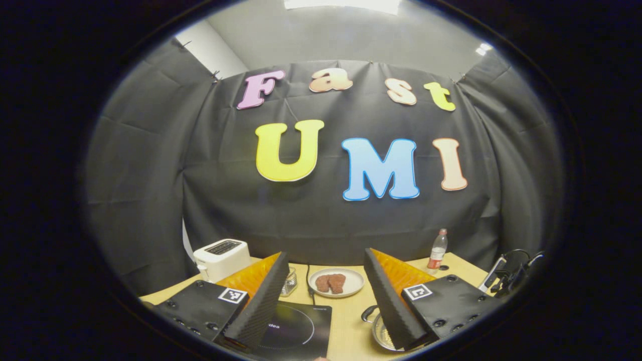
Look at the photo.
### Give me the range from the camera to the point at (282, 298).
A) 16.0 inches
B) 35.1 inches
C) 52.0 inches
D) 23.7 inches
A

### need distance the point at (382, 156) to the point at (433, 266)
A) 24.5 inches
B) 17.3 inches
A

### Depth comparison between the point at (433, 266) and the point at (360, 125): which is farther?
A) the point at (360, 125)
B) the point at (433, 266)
A

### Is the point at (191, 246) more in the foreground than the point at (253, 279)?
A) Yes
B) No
B

